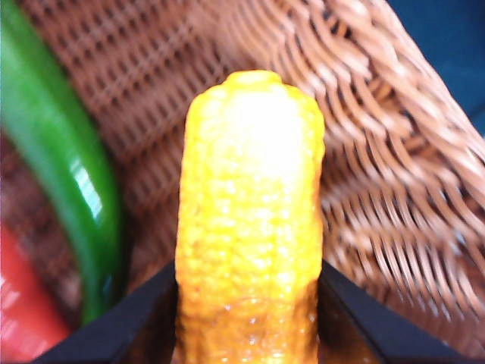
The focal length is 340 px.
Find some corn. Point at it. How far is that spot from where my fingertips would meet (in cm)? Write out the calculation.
Where the fingertips would meet: pixel (250, 265), depth ~ 12.3 cm
Corn: pixel (250, 220), depth ~ 8.3 cm
Ahead = object depth - fingertip depth = 8.3 - 12.3 = -4.0 cm
Right of the fingertips ~ 0.0 cm
Down from the fingertips ~ -2.0 cm
Total distance = sqrt(ahead**2 + right**2 + down**2) = sqrt((-4.0)**2 + 0.0**2 + (-2.0)**2) = 4.5 cm
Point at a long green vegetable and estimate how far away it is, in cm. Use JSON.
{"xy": [68, 175], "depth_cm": 11.4}
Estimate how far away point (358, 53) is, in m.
0.100
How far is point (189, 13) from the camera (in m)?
0.140
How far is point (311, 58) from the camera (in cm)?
10.9
